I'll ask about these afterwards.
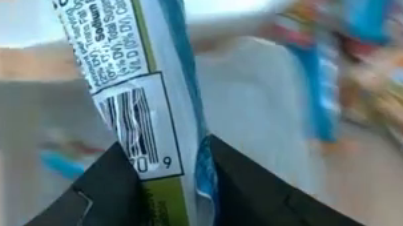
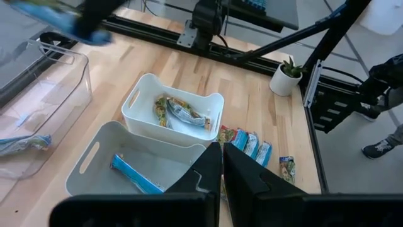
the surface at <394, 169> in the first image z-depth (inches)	11.9
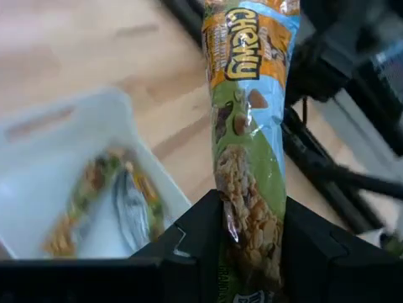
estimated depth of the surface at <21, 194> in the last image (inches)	9.9
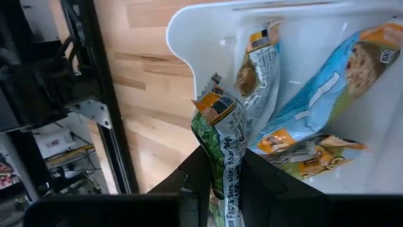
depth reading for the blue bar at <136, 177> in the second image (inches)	14.0
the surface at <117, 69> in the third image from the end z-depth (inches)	22.4
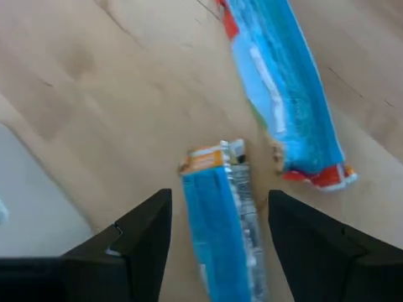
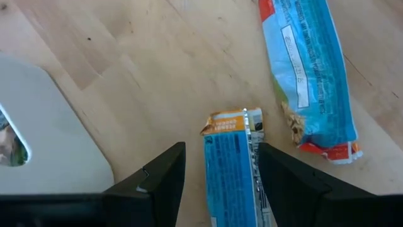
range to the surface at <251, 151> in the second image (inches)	18.0
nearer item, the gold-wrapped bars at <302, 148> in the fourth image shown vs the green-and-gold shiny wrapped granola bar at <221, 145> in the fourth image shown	green-and-gold shiny wrapped granola bar
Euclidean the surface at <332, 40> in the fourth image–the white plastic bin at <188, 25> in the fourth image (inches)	3.8
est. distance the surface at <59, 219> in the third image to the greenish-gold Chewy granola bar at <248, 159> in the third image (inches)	8.5
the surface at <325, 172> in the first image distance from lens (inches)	12.0
